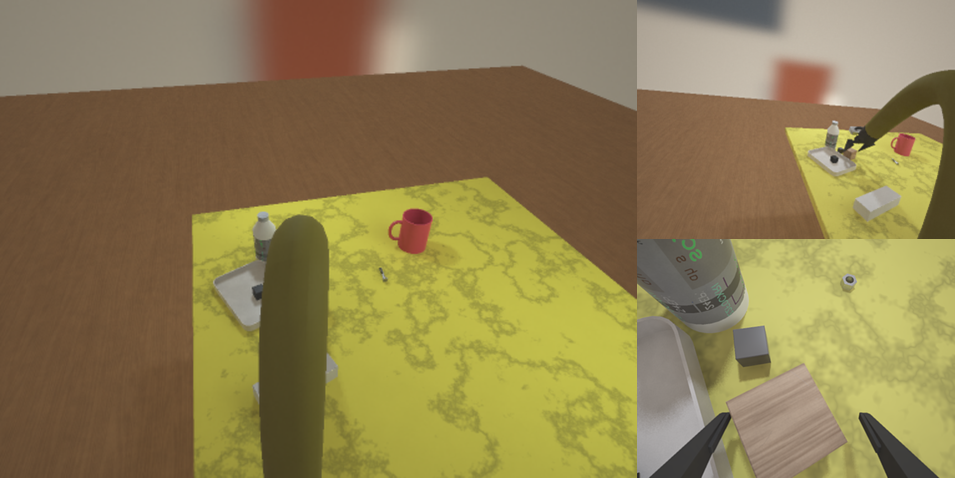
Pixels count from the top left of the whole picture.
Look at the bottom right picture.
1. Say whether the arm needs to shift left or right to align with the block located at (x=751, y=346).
Left.
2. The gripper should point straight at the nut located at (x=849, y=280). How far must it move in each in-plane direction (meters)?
Right by 0.054 m, then up by 0.077 m.
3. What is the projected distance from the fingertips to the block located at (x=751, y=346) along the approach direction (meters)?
0.034 m.
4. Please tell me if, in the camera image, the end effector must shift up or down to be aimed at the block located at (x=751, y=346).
Up.
